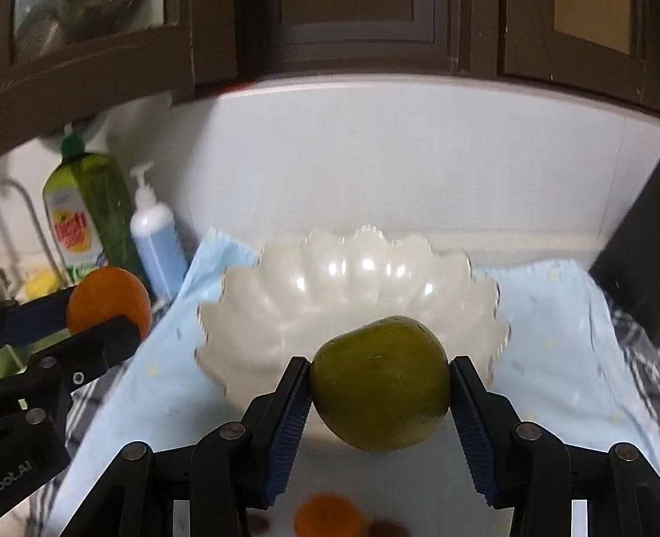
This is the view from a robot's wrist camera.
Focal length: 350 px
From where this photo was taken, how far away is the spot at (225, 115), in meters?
0.372
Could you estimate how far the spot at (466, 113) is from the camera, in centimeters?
34.6
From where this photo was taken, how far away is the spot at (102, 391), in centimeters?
31.0
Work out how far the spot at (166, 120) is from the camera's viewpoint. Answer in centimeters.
37.7
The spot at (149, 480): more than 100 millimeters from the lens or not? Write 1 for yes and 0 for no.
0
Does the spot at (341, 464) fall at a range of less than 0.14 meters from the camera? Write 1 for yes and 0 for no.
0
